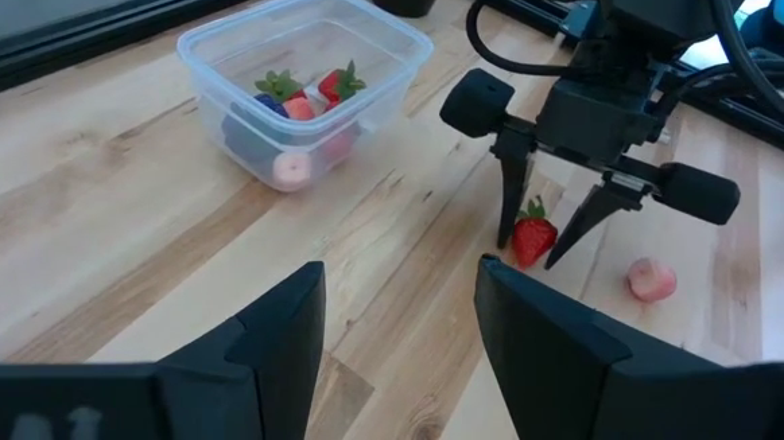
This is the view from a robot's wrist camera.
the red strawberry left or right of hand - Right
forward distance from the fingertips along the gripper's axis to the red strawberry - 19.2 cm
